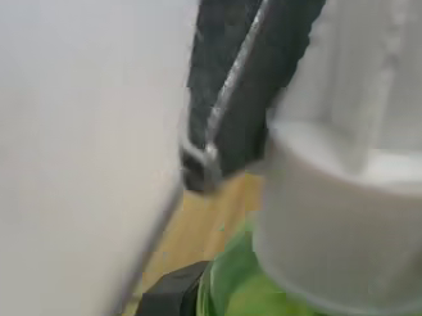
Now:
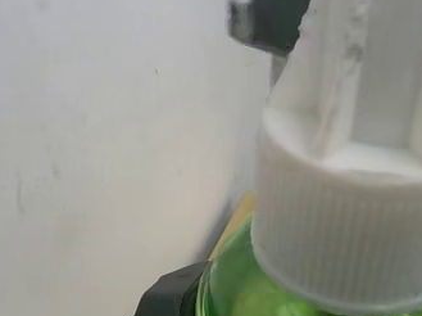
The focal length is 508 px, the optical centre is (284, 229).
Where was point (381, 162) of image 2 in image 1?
moved
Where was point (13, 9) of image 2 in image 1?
out of view
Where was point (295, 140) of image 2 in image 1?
moved
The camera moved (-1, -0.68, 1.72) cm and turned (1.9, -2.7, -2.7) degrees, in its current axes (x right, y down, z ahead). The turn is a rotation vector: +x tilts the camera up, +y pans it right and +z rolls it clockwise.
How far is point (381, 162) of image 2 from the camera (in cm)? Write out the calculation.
Same point in image 1: it moved, so can't triangulate
Depth ~ 5.4 cm
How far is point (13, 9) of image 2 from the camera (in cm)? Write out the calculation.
Same point in image 1: out of view, so can't triangulate
Depth ~ 21.1 cm
